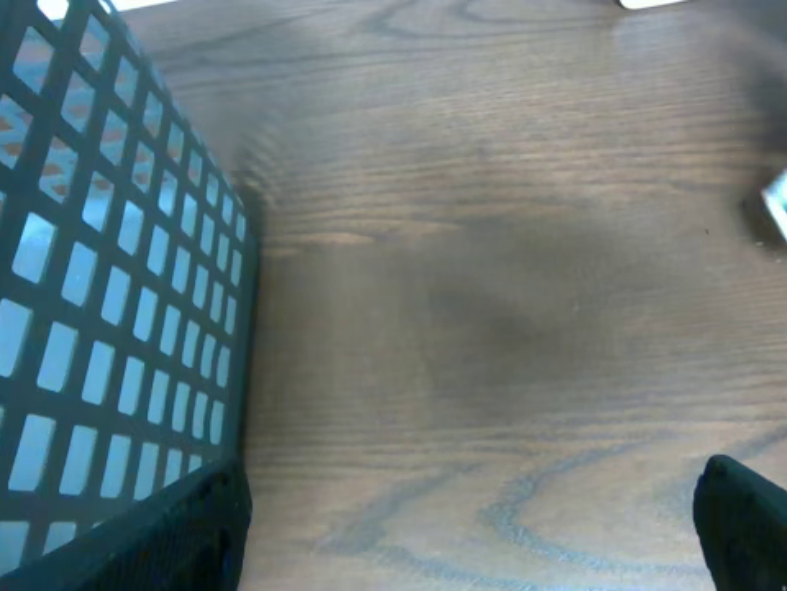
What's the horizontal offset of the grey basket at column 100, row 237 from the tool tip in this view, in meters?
0.17 left
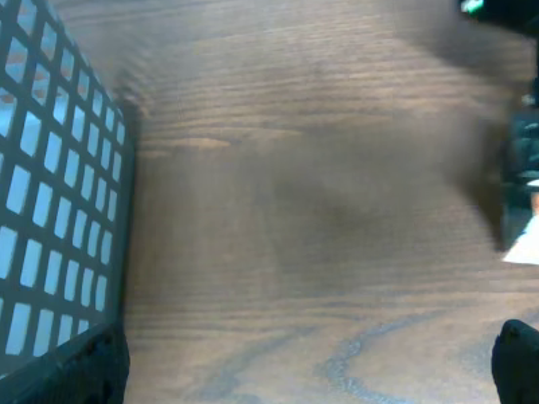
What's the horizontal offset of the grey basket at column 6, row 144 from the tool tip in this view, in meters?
0.17 left
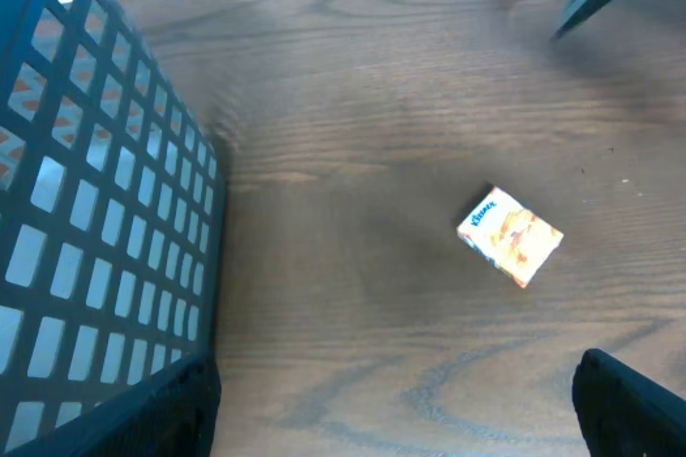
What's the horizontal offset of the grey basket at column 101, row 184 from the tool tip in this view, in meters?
0.17 left
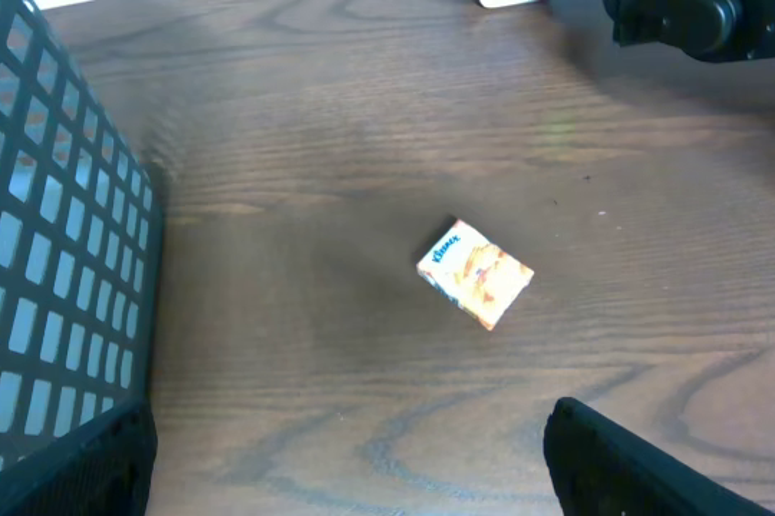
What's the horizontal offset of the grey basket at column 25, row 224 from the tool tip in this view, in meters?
0.17 left
